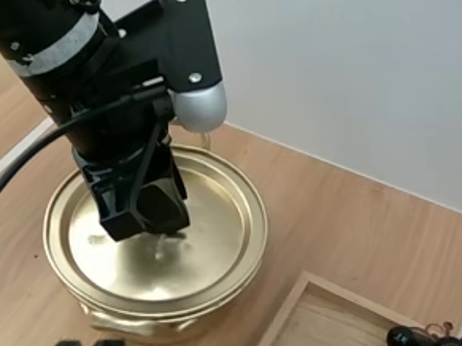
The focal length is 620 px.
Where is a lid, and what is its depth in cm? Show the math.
Location: (202, 226)
Edge pixels: (56, 272), (266, 214)
Apparent size = sqrt((266 - 56)^2 + (272 - 214)^2) = 218 px
Actual size ≈ 16.3 cm
Depth = focal length * actual size / apparent size = 620 * 16.3 / 218 = 46.4 cm
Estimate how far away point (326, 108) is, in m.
0.566
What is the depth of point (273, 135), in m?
0.628
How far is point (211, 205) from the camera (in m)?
0.486
